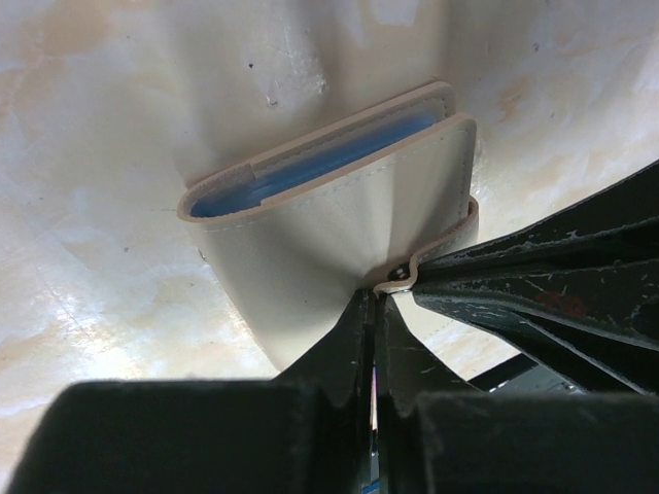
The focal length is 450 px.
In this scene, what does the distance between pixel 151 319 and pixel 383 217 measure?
0.244 ft

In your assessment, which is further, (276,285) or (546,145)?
(546,145)

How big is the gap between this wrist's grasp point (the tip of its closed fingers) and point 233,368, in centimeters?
6.0

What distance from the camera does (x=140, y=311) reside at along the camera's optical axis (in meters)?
0.13

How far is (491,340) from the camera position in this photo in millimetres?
259

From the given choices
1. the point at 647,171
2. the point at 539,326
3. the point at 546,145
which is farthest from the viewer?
the point at 546,145

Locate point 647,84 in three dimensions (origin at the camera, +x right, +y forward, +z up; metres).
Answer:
(0.119, 0.155, 0.061)

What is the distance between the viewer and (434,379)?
0.253 feet

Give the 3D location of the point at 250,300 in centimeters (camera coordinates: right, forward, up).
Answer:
(-2.2, 12.9, -1.5)

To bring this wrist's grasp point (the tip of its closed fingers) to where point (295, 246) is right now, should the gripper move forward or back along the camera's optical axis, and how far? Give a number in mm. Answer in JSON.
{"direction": "back", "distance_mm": 33}

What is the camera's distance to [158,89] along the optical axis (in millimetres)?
93

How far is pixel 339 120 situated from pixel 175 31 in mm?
43

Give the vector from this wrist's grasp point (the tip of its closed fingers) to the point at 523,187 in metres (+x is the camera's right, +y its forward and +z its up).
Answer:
(0.061, 0.018, 0.042)

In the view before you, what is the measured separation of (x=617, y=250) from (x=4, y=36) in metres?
0.12

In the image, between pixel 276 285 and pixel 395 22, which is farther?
pixel 276 285

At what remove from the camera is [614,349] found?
0.10 meters

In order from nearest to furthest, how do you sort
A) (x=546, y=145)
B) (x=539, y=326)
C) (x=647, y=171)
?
(x=647, y=171) < (x=539, y=326) < (x=546, y=145)

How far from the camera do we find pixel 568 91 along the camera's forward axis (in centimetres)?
14.0

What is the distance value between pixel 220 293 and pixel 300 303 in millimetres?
25

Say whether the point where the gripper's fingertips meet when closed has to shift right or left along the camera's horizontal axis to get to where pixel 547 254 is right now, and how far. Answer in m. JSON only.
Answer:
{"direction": "right", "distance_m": 0.037}

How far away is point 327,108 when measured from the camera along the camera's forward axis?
0.362ft

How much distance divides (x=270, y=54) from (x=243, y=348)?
4.09 inches

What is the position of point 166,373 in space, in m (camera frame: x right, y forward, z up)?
(-0.055, 0.155, -0.043)

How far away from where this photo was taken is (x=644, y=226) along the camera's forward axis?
0.264ft

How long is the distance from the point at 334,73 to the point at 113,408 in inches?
3.54

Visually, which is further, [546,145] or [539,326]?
[546,145]

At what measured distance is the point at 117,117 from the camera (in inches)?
3.69
